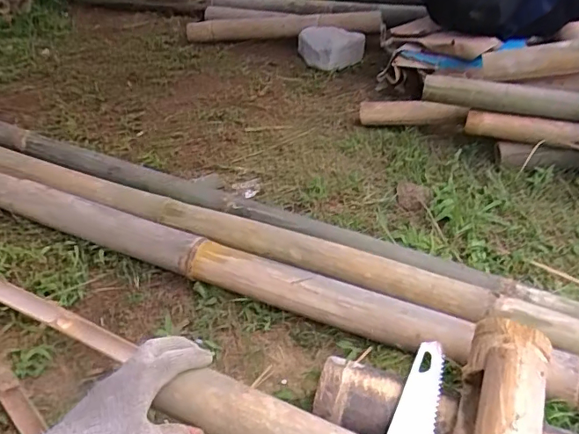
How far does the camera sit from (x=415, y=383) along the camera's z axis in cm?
65.5

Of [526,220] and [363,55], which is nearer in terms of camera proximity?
[526,220]

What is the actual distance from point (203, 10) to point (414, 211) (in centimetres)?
130.6

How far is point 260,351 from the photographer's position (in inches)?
32.76

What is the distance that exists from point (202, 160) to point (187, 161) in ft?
0.16

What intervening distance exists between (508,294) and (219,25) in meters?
1.45

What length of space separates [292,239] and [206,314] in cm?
20.4

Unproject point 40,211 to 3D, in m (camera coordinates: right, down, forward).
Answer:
(-0.504, -0.012, 1.021)

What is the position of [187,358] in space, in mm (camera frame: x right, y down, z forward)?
(-107, 150, 533)

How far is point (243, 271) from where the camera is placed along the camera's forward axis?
2.852ft

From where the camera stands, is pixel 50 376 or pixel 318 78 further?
pixel 318 78

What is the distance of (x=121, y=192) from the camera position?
3.465ft

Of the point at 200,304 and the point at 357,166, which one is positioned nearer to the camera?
the point at 200,304

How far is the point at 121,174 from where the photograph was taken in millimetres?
1146

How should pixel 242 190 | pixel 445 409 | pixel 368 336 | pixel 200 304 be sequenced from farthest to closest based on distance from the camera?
1. pixel 242 190
2. pixel 200 304
3. pixel 368 336
4. pixel 445 409

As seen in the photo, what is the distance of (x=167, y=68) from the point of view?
1.74m

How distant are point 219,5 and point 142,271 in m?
1.28

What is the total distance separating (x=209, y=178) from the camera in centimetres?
120.0

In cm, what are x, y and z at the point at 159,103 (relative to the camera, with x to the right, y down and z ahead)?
(-38.1, -33.5, 148.5)

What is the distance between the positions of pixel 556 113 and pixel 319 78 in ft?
2.36

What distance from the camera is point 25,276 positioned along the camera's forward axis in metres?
0.97

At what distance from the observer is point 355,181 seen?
3.807 ft

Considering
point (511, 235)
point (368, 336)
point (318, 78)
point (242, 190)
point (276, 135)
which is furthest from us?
point (318, 78)
